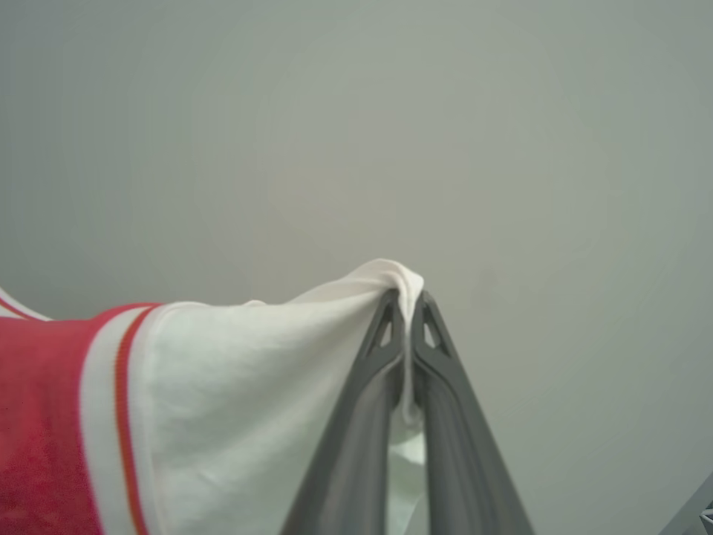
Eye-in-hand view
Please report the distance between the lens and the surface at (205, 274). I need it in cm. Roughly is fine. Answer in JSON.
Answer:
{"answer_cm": 46}
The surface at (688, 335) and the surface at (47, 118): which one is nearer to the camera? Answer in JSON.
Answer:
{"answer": "surface at (688, 335)"}
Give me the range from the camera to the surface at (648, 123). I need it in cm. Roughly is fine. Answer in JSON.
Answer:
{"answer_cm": 31}
